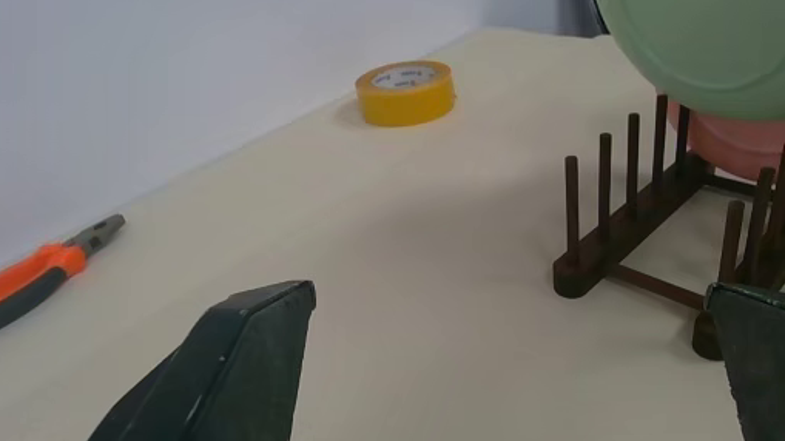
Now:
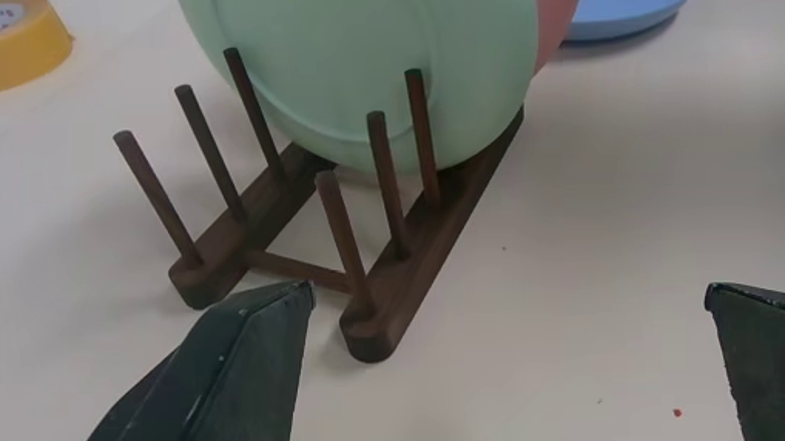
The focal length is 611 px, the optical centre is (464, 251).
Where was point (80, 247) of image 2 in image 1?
[474, 237]
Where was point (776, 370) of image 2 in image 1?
on the gripper
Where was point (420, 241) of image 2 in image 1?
[757, 282]
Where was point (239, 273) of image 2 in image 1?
[597, 278]
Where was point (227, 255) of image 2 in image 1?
[595, 261]
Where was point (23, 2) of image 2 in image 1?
[432, 66]
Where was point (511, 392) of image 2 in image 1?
out of view
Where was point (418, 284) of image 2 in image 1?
hidden
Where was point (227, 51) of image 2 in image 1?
[632, 116]
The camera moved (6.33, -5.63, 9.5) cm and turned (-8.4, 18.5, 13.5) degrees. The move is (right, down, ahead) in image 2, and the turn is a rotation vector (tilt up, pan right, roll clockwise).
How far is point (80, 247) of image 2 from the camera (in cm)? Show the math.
Match in image 1: (474, 237)
Lens distortion: small
Without the rotation = (474, 237) rotated by (8.4, -18.5, -13.5) degrees = (256, 166)
Disparity in x = 256 - 80 = 176 px
Pixels from centre = 256 - 464 = -208 px
Depth = (focal length * move right - pixels from centre * move ahead) / disparity = (611 * 6.33 - (-208) * 9.5) / 176 = (3867.63 - (-1976)) / 176 = 5843.63 / 176 = 33.2 cm
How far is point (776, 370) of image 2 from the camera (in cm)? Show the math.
Match in image 1: it moves with the camera, so can't triangulate
Estimated depth: about 8.4 cm
